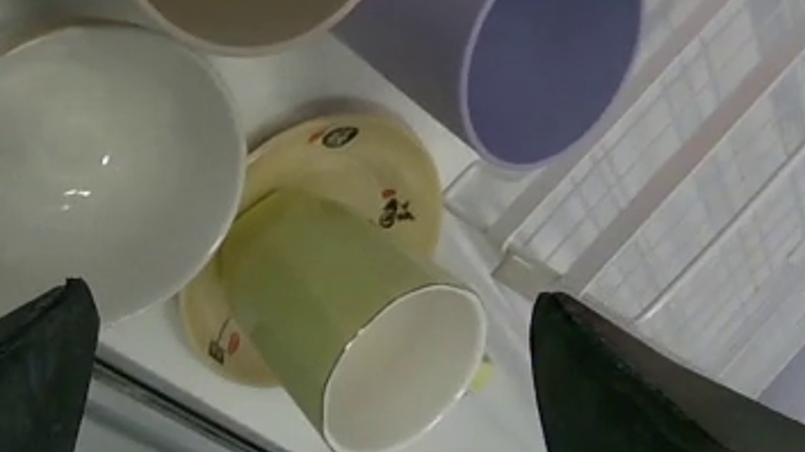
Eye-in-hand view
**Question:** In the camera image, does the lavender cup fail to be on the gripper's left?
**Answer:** yes

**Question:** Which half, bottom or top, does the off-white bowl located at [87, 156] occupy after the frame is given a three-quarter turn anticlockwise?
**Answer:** top

